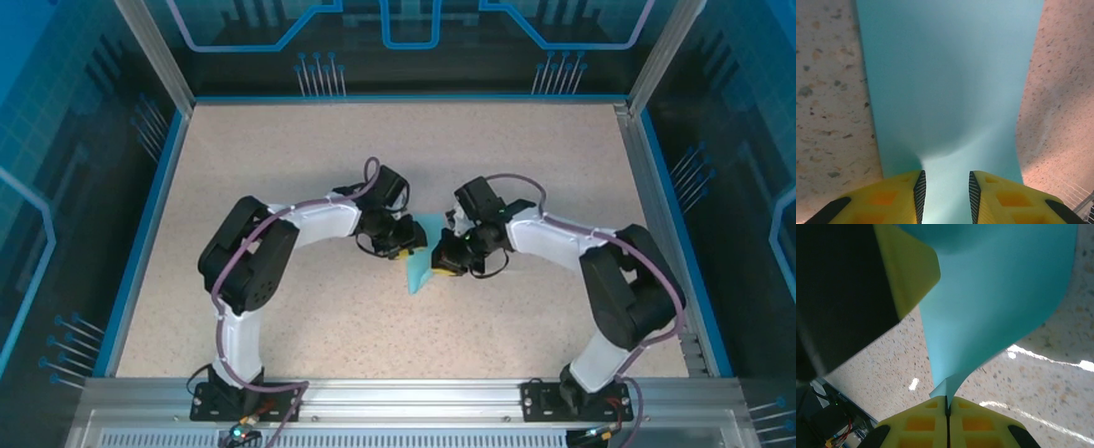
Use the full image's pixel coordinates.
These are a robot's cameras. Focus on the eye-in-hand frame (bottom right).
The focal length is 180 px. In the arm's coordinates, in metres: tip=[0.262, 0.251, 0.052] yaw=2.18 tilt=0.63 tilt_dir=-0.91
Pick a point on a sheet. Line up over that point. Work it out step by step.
Sheet: pixel (996, 303)
Going straight down, the gripper lands at: (987, 362)
Error right in the picture ≈ 0.002 m
Error up in the picture ≈ 0.043 m
Picture right, in the arm's axes = (cos(yaw), sin(yaw)) = (cos(2.18), sin(2.18)) = (-0.572, 0.820)
Picture up, in the arm's axes = (-sin(yaw), cos(yaw)) = (-0.820, -0.572)
Move = error right * picture right + error up * picture up = 0.002 * (-0.572, 0.820) + 0.043 * (-0.820, -0.572) = (-0.036, -0.023) m
Goal = tip + move = (0.262, 0.251) + (-0.036, -0.023) = (0.226, 0.228) m
Distance to move = sqrt((-0.036)^2 + (-0.023)^2) = 0.043 m
Lined up already (within 0.02 m)? 0.043 >= 0.02, so no
